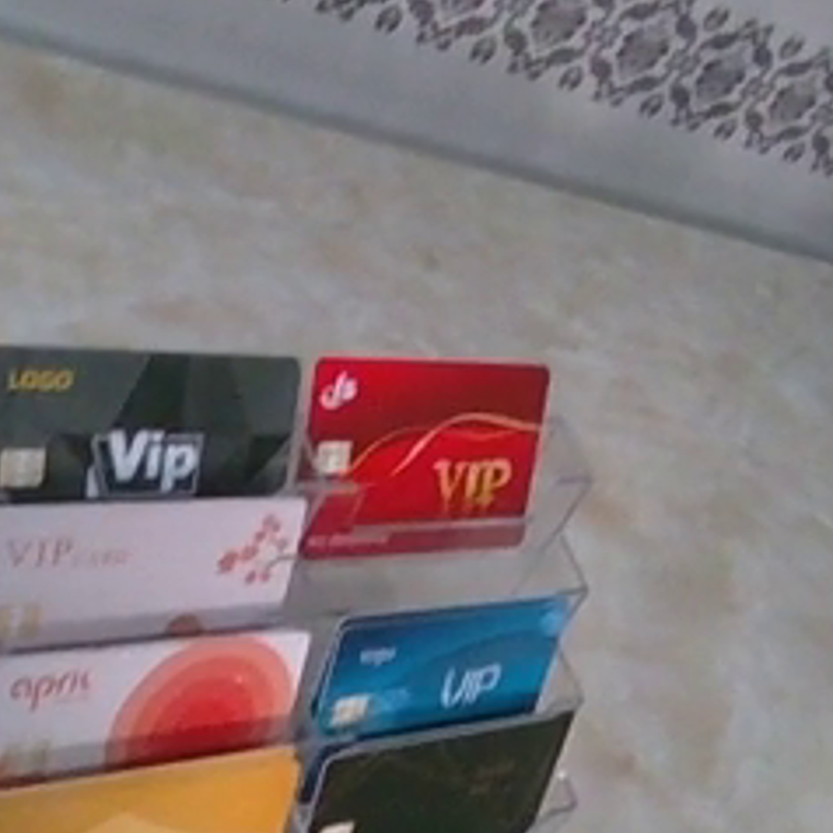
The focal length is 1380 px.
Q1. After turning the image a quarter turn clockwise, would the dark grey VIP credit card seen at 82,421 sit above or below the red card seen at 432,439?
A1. Above

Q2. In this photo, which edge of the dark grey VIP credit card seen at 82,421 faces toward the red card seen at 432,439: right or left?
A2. Right

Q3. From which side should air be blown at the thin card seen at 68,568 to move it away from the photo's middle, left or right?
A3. Right

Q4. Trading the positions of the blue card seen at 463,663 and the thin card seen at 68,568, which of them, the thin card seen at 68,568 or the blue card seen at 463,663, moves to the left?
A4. The blue card

